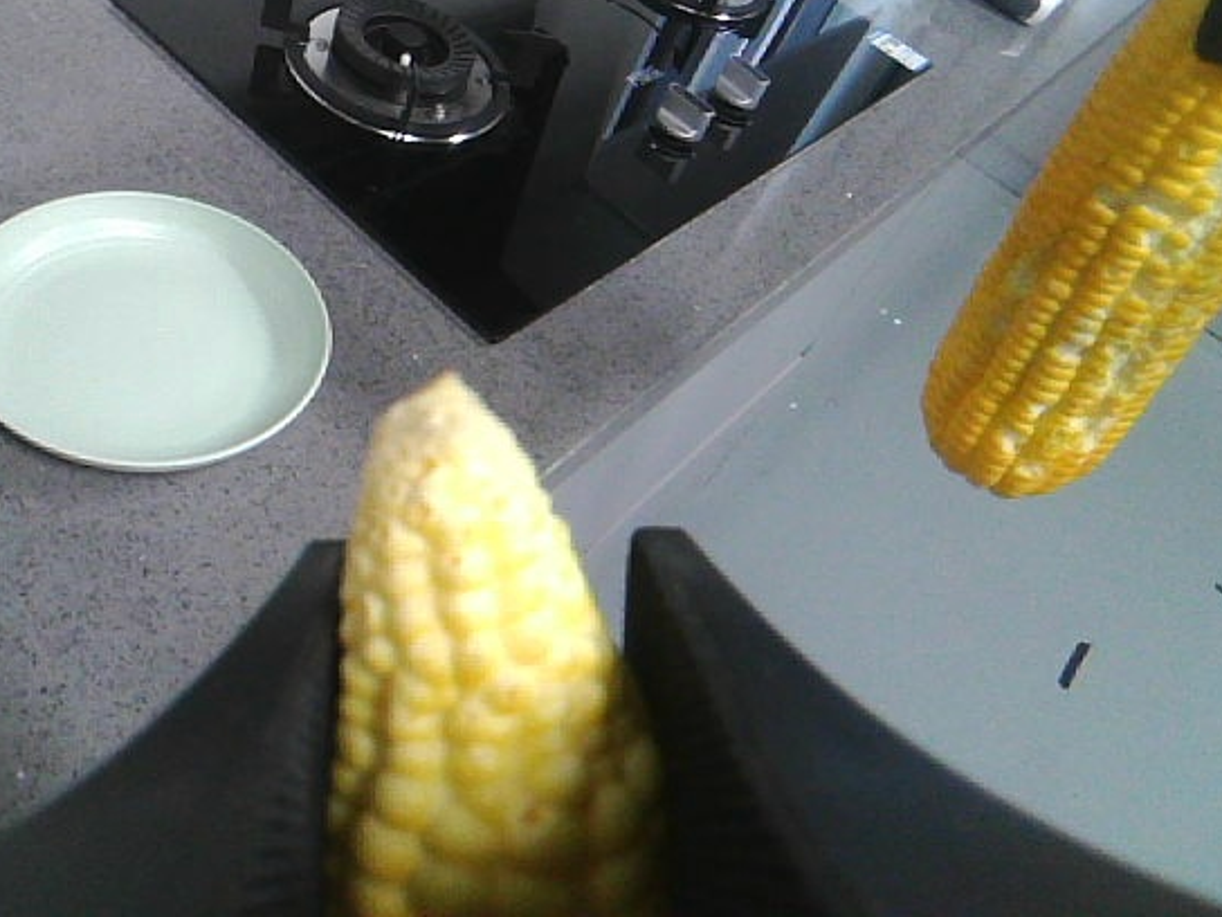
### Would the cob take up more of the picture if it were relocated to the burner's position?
No

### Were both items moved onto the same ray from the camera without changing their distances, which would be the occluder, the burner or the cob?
The cob

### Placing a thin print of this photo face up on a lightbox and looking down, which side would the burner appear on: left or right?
Left

